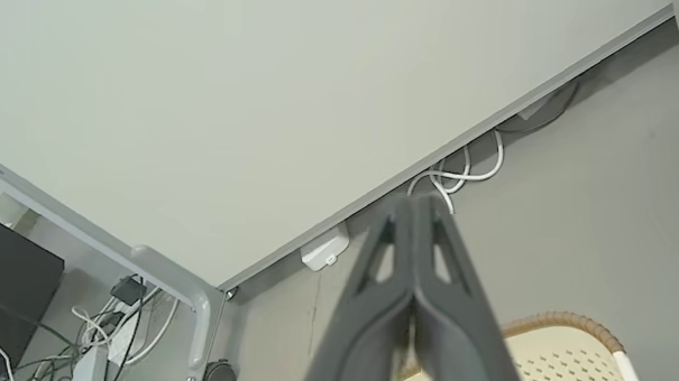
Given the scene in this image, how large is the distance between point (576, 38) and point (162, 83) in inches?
22.83

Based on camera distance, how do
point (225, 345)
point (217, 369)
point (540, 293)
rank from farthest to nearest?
1. point (225, 345)
2. point (217, 369)
3. point (540, 293)

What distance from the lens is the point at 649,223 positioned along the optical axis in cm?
60.2

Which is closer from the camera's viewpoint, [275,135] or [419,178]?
[275,135]

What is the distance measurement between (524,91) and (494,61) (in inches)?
2.82

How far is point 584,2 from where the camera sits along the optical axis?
685 mm

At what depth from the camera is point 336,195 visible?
3.028ft

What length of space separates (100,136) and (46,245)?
2.049 m

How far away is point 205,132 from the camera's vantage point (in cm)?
85.0

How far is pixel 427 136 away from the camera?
32.97 inches

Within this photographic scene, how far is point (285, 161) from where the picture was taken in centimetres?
88.2

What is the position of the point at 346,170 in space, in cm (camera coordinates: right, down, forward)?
(1.2, -3.2, 88.6)

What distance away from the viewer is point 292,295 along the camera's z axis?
1.036m

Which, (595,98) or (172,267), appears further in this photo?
(172,267)

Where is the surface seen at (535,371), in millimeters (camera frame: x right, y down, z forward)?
(182, 169, 490)

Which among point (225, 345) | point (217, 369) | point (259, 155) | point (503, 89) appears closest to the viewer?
point (503, 89)

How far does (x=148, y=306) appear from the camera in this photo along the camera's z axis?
1.461 m

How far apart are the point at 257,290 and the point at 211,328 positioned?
0.133 metres

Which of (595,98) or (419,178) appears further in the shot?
(419,178)

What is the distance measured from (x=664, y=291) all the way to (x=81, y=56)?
78.4cm

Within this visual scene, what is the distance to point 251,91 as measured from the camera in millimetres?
799

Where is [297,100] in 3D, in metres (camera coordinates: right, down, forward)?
(-0.058, -0.131, 0.805)

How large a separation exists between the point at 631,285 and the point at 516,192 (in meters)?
0.246
